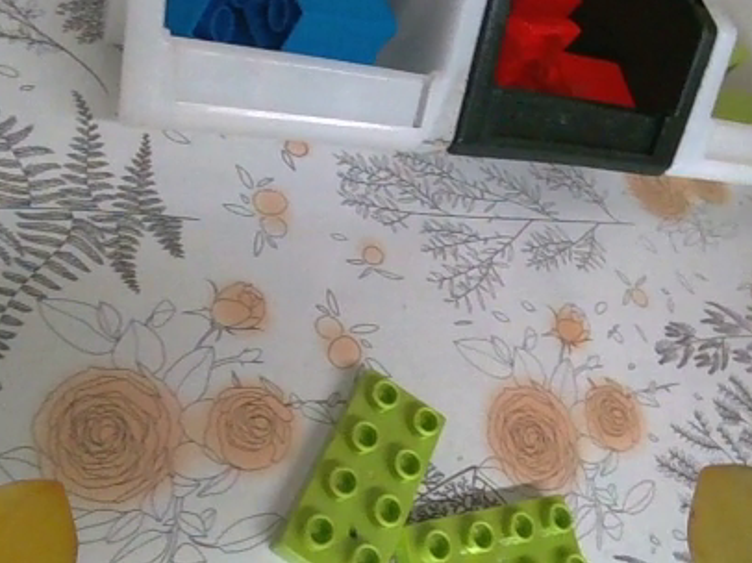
How far must you still advance to be level with the lime green lego near (x=347, y=521), in cm?
about 8.4 centimeters
Would you say the small blue plastic brick near (x=317, y=4) is left or right of the gripper?
left
Please give the horizontal and the vertical move that line up the jaws with the lime green lego near (x=347, y=521). I need it in cm.
0.8 centimeters left, 9.1 centimeters down
To aim straight at the small blue plastic brick near (x=317, y=4), how far up or down in the gripper's own frame should the gripper travel, in cm?
4.0 centimeters up
how far ahead along the gripper direction is the small blue plastic brick near (x=317, y=4)
I need it in cm.
about 18.0 centimeters
